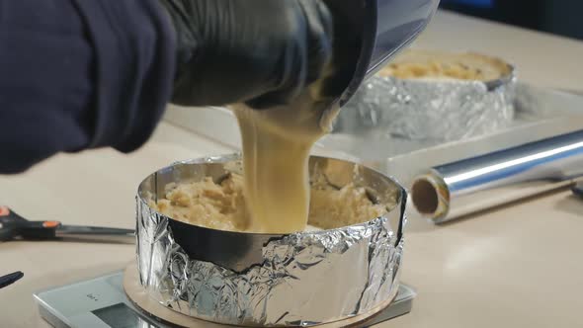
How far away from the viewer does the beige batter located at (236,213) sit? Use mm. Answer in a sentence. From where the picture was taken, the beige batter located at (236,213) is about 907 mm away.
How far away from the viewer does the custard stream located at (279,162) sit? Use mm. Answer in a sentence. From where the picture was taken, the custard stream located at (279,162) is about 840 mm away.
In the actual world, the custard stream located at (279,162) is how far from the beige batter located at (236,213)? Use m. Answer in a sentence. The direct distance between the custard stream located at (279,162) and the beige batter located at (236,213) works out to 0.080 m.
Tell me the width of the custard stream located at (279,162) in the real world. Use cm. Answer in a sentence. To grasp the custard stream located at (279,162), the gripper must open about 3.9 cm.
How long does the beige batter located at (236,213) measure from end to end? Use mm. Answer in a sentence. The physical length of the beige batter located at (236,213) comes to roughly 153 mm.
